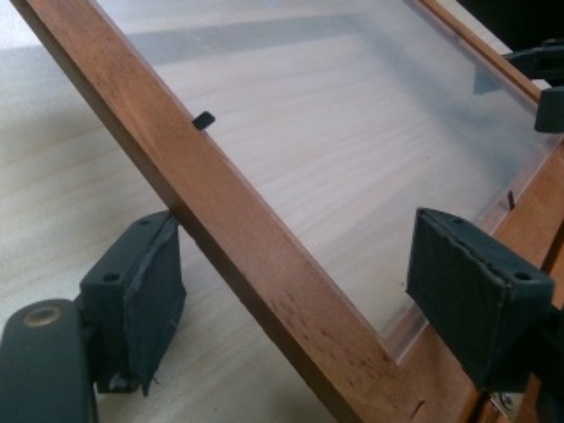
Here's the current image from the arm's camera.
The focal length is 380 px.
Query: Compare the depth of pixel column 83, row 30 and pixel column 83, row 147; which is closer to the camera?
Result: pixel column 83, row 30
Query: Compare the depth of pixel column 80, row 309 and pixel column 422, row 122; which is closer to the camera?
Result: pixel column 80, row 309
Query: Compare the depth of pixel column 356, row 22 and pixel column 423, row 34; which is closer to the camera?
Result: pixel column 356, row 22
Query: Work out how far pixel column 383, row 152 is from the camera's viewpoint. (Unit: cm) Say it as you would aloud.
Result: twenty-three centimetres
